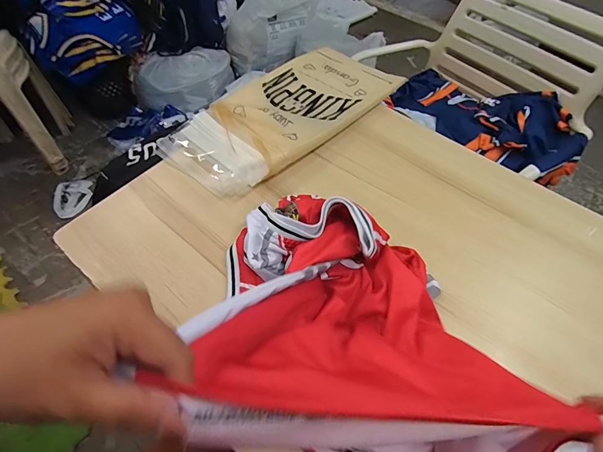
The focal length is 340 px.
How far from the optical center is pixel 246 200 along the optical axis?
0.565 m

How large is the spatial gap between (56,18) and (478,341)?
1.667m

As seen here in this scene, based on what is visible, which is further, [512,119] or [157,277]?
[512,119]

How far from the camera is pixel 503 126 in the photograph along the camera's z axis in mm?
837

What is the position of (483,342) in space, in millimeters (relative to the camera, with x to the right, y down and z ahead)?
(235, 150, 441)

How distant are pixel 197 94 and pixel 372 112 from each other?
129.1 centimetres

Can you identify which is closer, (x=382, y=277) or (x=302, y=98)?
(x=382, y=277)

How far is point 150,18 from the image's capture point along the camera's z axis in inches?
58.42

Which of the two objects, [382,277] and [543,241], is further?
[543,241]

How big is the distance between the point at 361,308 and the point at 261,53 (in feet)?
5.734

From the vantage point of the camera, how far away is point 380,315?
419 mm

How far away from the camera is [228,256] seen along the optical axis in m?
0.483

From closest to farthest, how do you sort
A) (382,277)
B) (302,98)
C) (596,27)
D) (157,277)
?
(382,277)
(157,277)
(302,98)
(596,27)

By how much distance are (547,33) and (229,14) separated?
1.524 metres

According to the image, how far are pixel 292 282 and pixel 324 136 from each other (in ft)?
1.096

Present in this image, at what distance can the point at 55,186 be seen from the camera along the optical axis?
4.537 ft

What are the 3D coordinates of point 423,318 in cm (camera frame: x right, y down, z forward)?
(15.3, 11.5, 42.7)

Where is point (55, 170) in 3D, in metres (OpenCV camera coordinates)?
(-1.017, -0.229, 1.409)

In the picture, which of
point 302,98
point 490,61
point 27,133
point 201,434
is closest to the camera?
point 201,434

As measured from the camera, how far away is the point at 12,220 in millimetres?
1331

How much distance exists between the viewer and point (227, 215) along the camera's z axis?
559 mm

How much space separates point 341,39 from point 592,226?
1.604 metres

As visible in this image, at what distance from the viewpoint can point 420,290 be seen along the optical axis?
0.427m
